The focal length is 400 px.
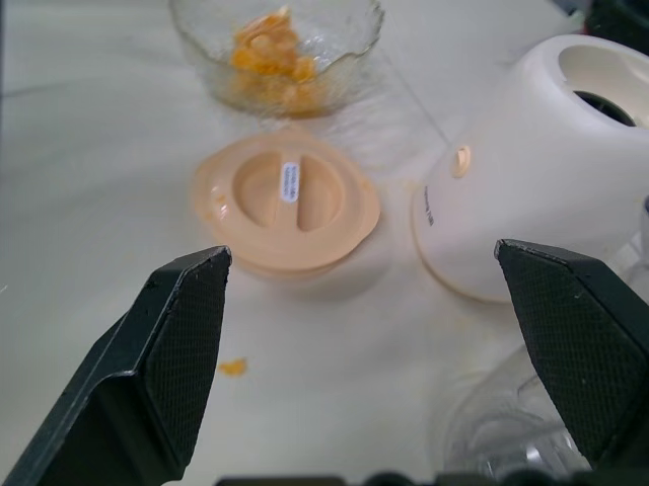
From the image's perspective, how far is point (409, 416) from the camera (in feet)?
0.802

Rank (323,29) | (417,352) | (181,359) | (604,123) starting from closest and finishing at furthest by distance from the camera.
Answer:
1. (181,359)
2. (604,123)
3. (417,352)
4. (323,29)

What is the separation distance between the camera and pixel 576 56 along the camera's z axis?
24.2 cm

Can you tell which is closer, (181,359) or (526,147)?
(181,359)

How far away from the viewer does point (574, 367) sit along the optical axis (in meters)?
0.074

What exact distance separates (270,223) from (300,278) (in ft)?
0.158

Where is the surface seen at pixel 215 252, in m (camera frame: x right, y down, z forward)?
(-0.025, 0.002, 0.094)

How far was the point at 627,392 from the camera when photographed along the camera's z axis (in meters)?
0.062

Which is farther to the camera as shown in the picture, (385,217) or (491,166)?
(385,217)

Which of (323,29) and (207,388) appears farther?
(323,29)

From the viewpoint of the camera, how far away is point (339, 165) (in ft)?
1.095

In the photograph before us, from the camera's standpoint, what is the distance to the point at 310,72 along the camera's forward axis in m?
0.394

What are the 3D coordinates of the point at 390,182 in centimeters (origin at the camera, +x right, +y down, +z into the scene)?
(6.2, -5.5, 35.5)

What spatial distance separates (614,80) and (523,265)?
222 mm

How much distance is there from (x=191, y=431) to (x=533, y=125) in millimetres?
214

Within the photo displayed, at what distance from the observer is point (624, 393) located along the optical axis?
0.062 m

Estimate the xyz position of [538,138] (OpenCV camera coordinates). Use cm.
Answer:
(11.5, -5.6, 20.7)

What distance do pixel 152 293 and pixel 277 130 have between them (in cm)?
32.1

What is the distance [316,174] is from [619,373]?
281 mm

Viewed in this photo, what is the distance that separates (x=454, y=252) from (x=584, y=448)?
0.210 meters

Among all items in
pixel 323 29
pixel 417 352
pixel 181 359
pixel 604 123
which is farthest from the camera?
pixel 323 29

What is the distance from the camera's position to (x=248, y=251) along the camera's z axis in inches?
10.87

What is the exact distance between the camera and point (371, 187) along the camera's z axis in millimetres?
333
